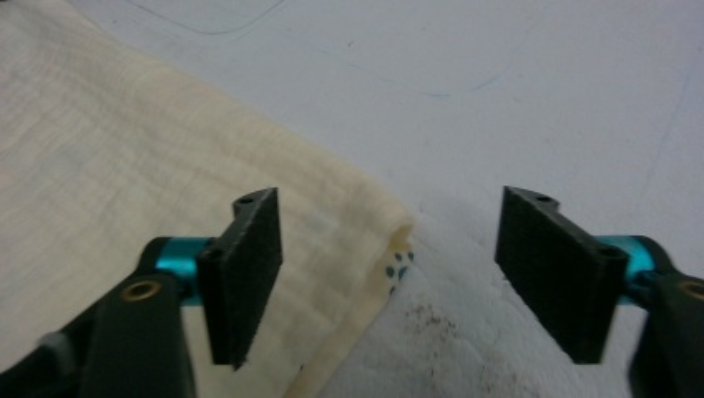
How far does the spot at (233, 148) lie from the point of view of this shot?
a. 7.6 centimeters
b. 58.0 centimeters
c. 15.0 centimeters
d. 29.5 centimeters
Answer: c
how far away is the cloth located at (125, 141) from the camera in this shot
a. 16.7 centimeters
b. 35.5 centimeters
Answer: a
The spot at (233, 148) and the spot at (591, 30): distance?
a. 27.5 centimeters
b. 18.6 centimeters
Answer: b
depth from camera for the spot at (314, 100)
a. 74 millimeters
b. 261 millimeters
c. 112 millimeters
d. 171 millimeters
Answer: d
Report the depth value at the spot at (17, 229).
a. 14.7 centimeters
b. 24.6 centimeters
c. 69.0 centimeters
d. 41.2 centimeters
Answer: a
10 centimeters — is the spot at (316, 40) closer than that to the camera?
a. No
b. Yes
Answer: a
